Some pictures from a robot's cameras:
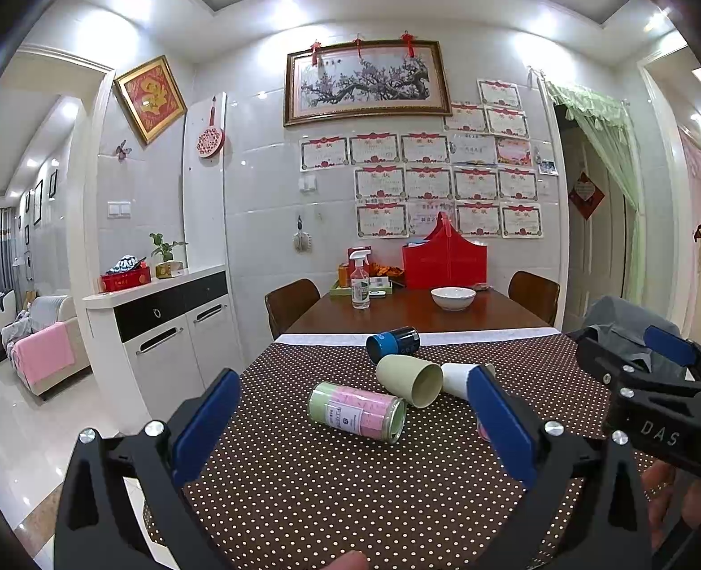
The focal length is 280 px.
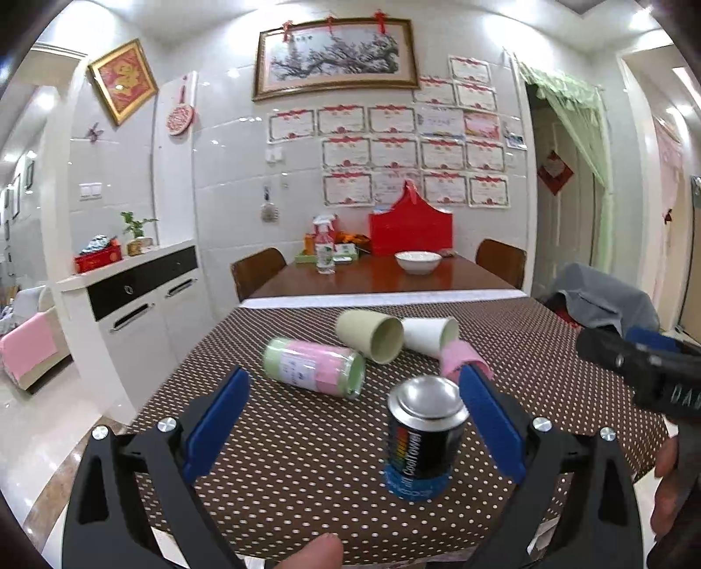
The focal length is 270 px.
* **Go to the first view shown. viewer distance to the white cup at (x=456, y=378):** 42.4 cm
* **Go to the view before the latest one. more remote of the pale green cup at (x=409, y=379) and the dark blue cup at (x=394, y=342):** The dark blue cup
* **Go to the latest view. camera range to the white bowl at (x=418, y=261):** 92.4 cm
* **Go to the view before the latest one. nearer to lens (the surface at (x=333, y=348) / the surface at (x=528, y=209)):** The surface at (x=333, y=348)
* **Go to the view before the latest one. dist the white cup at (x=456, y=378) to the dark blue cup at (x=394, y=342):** 18.4 cm
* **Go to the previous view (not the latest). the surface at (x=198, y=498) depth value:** 22.5 cm
